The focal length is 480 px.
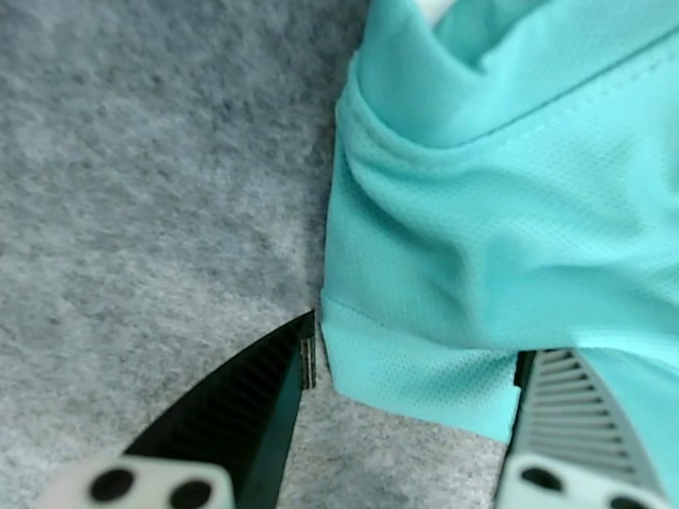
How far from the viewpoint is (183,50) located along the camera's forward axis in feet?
0.318

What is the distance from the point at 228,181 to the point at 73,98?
1.41 inches

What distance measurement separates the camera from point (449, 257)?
0.107 meters

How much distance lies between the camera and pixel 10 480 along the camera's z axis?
0.162 meters

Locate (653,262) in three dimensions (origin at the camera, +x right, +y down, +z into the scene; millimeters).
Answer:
(71, 2, 109)

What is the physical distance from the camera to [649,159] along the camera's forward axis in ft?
0.326

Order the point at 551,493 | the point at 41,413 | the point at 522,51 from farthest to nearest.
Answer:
the point at 41,413 → the point at 522,51 → the point at 551,493

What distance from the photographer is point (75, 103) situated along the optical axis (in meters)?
0.102

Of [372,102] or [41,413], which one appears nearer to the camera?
[372,102]

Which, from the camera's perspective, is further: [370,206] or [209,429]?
[370,206]

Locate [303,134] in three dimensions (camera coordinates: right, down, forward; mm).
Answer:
(-8, -26, 105)

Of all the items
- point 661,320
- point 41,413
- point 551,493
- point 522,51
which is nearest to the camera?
point 551,493

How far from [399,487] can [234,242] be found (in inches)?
4.08

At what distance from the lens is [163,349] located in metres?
0.134

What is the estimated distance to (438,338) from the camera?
0.117 meters

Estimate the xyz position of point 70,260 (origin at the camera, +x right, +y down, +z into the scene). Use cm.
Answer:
(-6.7, 0.1, 12.1)

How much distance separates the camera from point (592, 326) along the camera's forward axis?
0.371 ft

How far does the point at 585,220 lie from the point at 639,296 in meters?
0.026

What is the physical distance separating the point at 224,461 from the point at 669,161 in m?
0.105

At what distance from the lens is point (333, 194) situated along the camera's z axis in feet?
0.360

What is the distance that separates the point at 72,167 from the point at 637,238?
0.126 metres

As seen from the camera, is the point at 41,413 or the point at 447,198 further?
the point at 41,413

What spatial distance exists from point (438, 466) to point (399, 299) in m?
0.075
